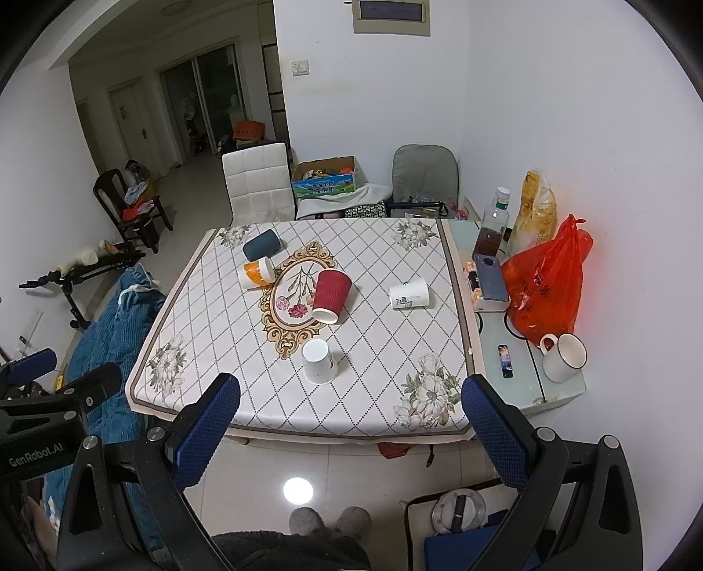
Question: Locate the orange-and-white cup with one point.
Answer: 257,272

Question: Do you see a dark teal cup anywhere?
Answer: yep

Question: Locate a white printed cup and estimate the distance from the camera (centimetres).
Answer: 410,293, 63.5 centimetres

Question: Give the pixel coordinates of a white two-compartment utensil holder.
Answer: I can't see the white two-compartment utensil holder here.

